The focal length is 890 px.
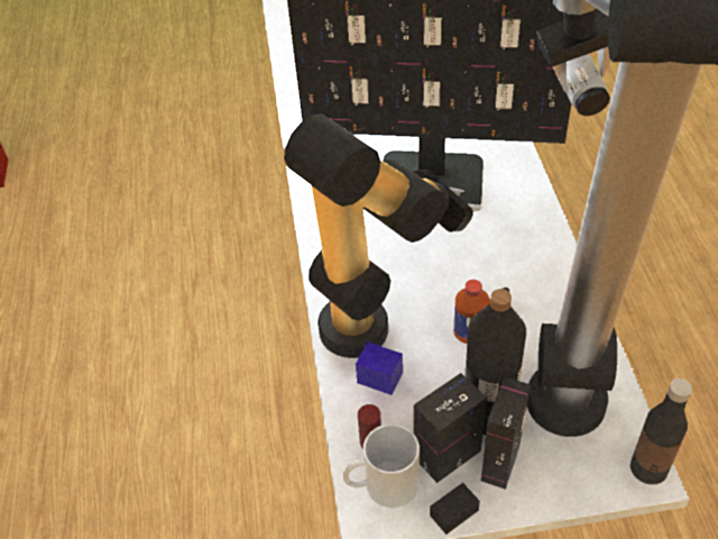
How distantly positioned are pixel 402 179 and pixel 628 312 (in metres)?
1.404

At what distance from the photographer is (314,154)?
1279 mm

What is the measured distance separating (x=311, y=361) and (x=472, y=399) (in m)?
1.219

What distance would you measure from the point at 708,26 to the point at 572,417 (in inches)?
31.53

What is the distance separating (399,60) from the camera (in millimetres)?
1682

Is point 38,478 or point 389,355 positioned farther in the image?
point 38,478

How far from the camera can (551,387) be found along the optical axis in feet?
4.769

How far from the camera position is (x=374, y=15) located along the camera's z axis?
1.616 metres

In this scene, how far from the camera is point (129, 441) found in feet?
7.797

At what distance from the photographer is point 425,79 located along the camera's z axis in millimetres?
1708

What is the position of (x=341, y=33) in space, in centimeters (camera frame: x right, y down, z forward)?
(-3.2, -44.1, 165.3)

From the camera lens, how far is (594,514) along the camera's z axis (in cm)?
138.5

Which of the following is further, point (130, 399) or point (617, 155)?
point (130, 399)

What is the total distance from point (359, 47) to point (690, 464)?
1.371 metres

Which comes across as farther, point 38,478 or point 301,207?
point 38,478

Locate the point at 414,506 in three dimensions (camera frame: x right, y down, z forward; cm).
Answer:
(8.8, 37.7, 140.7)

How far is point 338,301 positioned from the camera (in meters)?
1.502
